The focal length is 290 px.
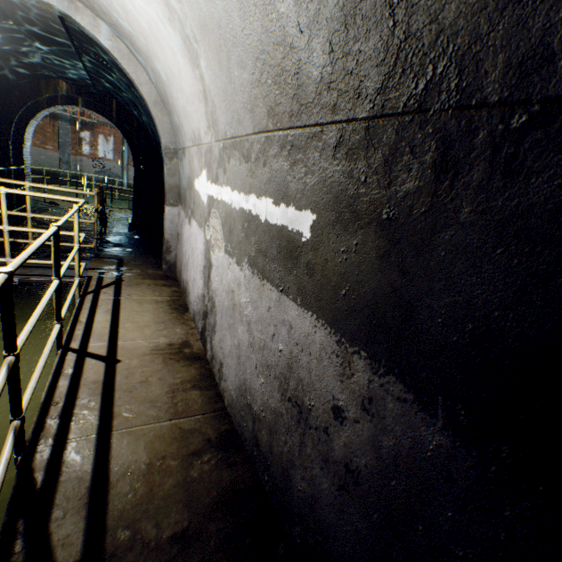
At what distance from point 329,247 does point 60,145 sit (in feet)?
86.6

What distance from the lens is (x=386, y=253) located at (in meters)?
1.08

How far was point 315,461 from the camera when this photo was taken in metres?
1.50

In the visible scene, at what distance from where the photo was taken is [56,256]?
8.55ft

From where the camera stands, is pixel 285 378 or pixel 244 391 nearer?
pixel 285 378

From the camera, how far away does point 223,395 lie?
266 centimetres

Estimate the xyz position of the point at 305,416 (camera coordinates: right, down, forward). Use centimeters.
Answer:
(13, 75, 157)

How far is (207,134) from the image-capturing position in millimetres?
2956

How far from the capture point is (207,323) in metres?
3.24

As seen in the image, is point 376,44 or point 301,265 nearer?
point 376,44

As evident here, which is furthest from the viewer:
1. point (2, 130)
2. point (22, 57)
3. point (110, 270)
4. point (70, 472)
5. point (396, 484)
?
point (2, 130)

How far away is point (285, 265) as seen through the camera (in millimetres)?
1707

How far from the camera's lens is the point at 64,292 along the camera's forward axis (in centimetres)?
606

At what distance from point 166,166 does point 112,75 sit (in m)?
3.70

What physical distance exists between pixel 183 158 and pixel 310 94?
12.7 feet

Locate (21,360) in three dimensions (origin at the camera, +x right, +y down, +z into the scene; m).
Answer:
(-3.61, 1.10, 3.98)

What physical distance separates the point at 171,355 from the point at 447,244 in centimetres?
297

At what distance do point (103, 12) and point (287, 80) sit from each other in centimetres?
403

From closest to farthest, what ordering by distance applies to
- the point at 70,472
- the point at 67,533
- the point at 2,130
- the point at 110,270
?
the point at 67,533, the point at 70,472, the point at 110,270, the point at 2,130

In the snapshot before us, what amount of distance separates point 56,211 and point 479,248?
618 inches

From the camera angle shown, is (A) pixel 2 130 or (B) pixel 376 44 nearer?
(B) pixel 376 44

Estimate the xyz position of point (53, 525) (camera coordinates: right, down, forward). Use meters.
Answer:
(-1.22, 1.32, 1.54)

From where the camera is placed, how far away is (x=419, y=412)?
1022 mm
